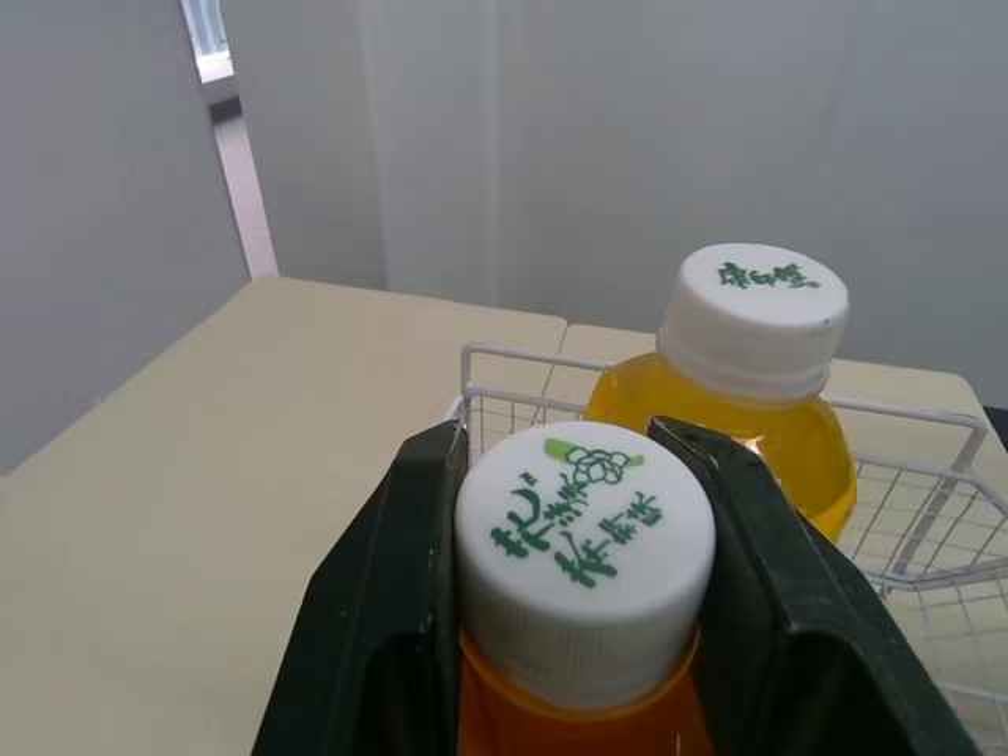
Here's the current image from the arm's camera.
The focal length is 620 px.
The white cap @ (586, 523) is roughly 0.03 metres across.
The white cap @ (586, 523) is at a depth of 0.07 metres.
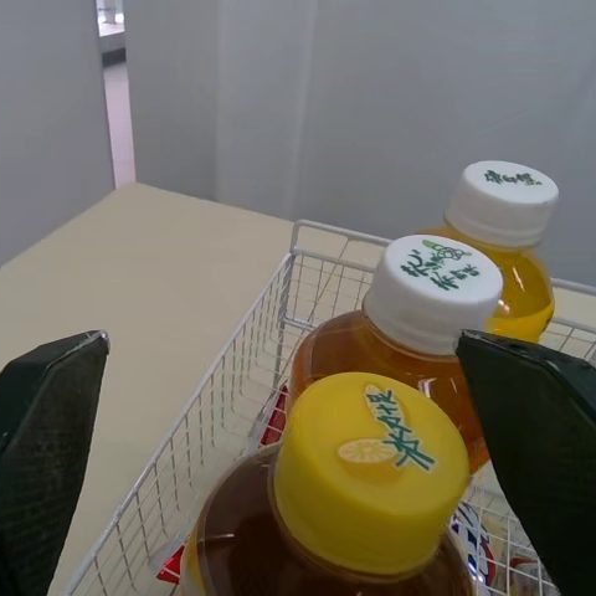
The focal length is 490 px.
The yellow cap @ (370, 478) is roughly 0.03 metres across.
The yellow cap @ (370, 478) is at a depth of 0.07 metres.
